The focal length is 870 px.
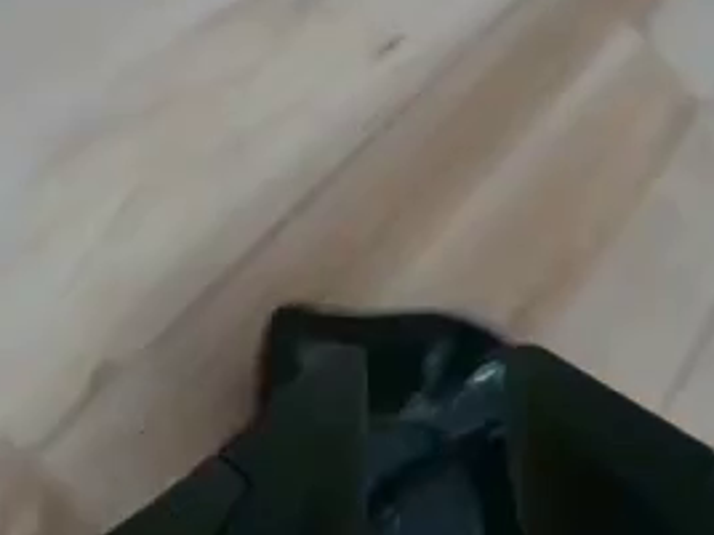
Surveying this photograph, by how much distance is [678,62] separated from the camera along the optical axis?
1.088ft

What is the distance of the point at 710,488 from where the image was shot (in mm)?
69

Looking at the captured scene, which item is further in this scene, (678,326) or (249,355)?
(678,326)

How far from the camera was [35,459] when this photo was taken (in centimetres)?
17.8

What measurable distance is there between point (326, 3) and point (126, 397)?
0.434ft

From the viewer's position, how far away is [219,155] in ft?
0.725

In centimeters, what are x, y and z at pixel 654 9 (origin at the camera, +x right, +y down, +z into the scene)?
(11.7, -10.2, 33.5)

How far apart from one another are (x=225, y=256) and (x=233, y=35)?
65 mm

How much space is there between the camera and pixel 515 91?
0.924 feet

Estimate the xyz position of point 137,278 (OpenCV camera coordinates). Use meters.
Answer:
(-0.051, 0.002, 0.200)

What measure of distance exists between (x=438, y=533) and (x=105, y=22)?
15.1cm

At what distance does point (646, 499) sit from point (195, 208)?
16.2 centimetres

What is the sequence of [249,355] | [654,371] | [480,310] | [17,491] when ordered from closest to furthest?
[17,491] → [249,355] → [480,310] → [654,371]

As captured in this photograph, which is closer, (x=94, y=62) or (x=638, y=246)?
(x=94, y=62)

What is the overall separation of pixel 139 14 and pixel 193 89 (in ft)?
0.079

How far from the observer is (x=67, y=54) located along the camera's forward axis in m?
0.210

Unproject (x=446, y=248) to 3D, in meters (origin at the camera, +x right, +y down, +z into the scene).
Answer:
(0.025, -0.005, 0.246)

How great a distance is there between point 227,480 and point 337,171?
0.565 feet

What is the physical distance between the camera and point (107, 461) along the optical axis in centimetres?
18.4

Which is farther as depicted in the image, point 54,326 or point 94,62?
point 94,62

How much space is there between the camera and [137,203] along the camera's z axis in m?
0.206

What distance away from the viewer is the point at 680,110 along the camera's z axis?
32.1cm

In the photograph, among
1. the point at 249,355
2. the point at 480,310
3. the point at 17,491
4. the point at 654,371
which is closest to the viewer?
the point at 17,491
